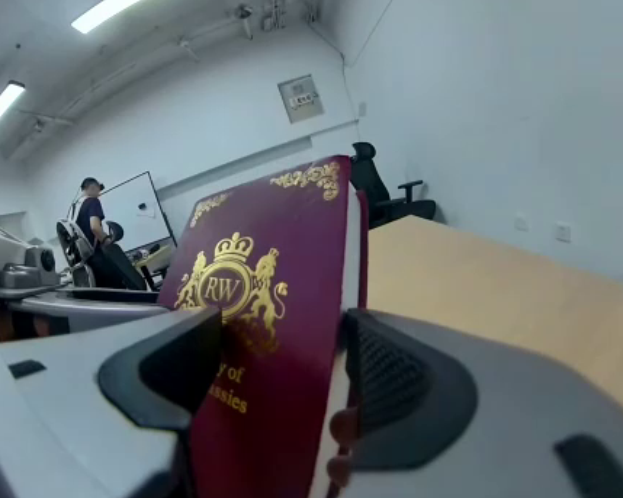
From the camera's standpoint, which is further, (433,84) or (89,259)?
(89,259)

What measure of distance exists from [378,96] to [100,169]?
378.7 cm

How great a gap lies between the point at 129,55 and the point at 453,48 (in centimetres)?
332.9

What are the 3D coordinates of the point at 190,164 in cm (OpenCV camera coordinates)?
(-150.9, -102.3, 235.0)

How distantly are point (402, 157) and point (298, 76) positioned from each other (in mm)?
1608

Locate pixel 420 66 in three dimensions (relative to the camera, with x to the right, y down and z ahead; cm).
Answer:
(85.0, -127.5, 119.5)

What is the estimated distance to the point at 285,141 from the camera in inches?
94.82

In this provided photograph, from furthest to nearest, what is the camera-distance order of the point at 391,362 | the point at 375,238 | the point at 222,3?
the point at 222,3 → the point at 375,238 → the point at 391,362

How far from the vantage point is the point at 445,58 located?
3.192 feet

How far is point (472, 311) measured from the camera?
0.315m

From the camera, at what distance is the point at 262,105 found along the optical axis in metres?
2.231

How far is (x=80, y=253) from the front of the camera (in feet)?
4.496

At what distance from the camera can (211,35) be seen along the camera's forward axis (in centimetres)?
169.8

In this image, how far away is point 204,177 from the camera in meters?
2.476

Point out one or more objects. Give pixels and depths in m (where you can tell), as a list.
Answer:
- person (89, 208): 1.357 m
- book (254, 275)

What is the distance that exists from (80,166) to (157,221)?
1760 millimetres

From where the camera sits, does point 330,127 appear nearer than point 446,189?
No

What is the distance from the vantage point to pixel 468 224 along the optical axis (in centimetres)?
154.9
